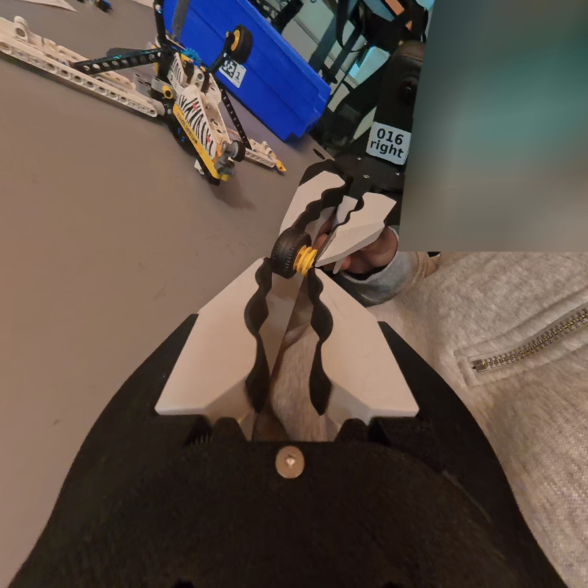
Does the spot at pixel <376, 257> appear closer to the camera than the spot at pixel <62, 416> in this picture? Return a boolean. False
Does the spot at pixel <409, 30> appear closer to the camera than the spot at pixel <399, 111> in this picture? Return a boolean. False
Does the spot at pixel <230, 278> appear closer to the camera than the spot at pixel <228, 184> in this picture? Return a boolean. True
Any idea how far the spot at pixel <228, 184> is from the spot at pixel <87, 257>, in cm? 17.3
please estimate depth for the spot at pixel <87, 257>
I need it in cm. 14.2
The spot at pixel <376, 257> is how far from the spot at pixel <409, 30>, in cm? 162.3
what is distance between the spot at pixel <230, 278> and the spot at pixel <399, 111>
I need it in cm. 19.3
